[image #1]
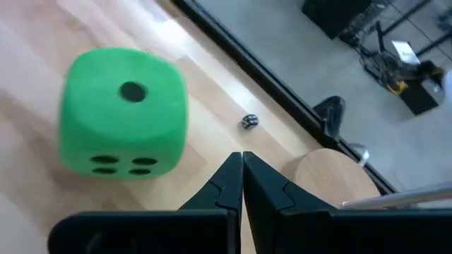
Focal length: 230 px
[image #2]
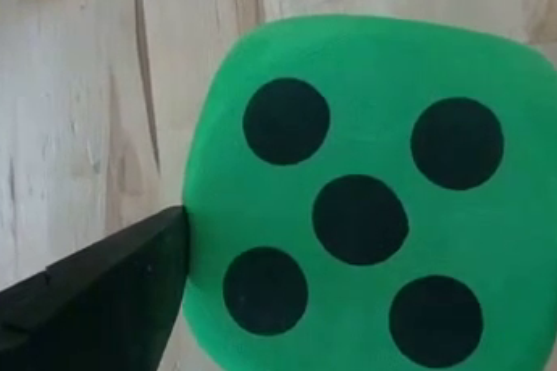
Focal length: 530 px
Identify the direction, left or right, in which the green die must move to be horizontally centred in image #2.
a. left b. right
a. left
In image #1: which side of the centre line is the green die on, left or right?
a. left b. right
a. left
